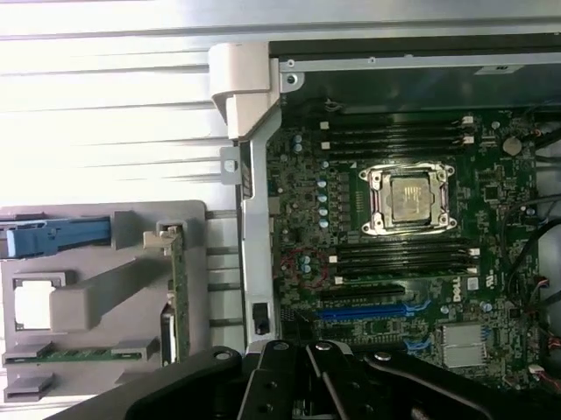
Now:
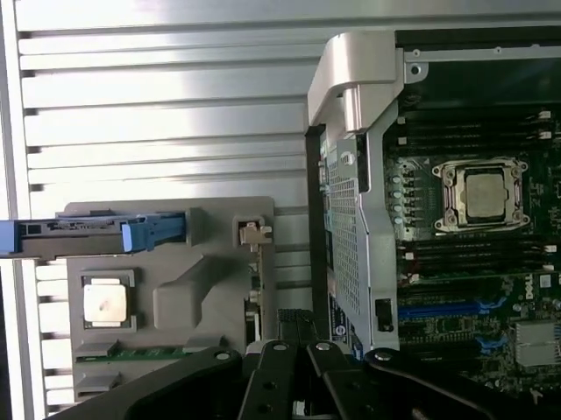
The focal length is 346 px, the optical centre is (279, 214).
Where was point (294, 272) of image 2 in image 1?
[225, 274]
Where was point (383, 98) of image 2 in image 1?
[259, 107]
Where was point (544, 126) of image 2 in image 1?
[470, 131]
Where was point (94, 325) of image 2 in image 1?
[25, 327]
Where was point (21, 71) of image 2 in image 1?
out of view
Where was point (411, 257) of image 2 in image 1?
[335, 260]
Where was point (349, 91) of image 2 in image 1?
[228, 100]
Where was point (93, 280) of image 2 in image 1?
[24, 282]
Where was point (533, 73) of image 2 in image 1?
[431, 81]
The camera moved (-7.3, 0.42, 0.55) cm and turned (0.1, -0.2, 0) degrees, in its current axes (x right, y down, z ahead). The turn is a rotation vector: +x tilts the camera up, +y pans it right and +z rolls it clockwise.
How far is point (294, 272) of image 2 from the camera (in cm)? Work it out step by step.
Same point in image 1: (225, 274)
Lens distortion: small
With the camera's turn undone = (225, 274) rotated by (-0.1, 0.2, 0) degrees = (226, 275)
Disparity in x = 226 − 294 = -68 px
Pixels from centre = 226 − 279 = -53 px
Depth = (focal length × move right − pixels from centre × move ahead) / disparity = (346 × (-7.3) − (-53) × 0.55) / (-68) = (-2525.8 − (-29.15)) / (-68) = -2496.65 / (-68) = 36.7 cm
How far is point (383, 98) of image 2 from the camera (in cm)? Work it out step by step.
Same point in image 1: (259, 107)
Lens distortion: small
With the camera's turn undone = (259, 107) rotated by (-0.1, 0.2, 0) degrees = (260, 108)
Disparity in x = 260 − 383 = -123 px
Pixels from centre = 260 − 279 = -19 px
Depth = (focal length × move right − pixels from centre × move ahead) / disparity = (346 × (-7.3) − (-19) × 0.55) / (-123) = (-2525.8 − (-10.45)) / (-123) = -2515.35 / (-123) = 20.4 cm
